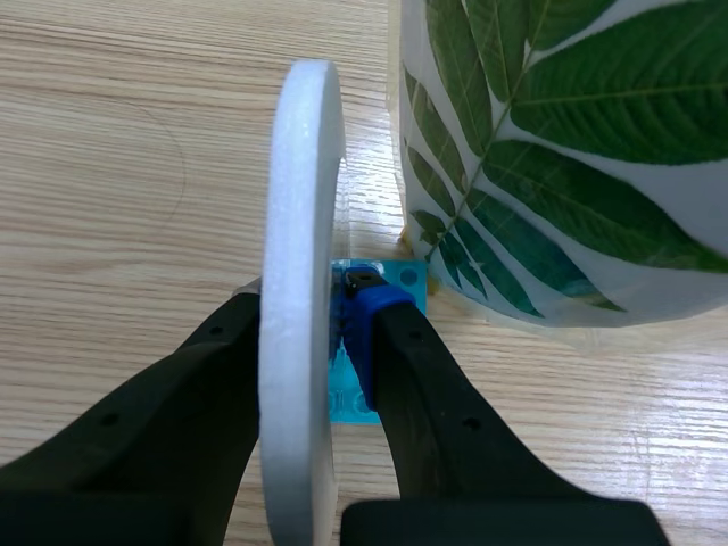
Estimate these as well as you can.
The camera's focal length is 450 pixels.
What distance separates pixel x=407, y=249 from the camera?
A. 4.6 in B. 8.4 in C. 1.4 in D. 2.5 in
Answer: B.
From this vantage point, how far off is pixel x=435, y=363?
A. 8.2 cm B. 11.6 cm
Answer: A.
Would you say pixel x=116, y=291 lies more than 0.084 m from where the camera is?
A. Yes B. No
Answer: A.
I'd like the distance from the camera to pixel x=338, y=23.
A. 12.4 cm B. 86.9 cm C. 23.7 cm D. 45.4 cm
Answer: C.
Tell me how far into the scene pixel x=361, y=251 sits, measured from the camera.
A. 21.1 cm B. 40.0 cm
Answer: A.
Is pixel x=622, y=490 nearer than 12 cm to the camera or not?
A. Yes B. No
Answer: B.
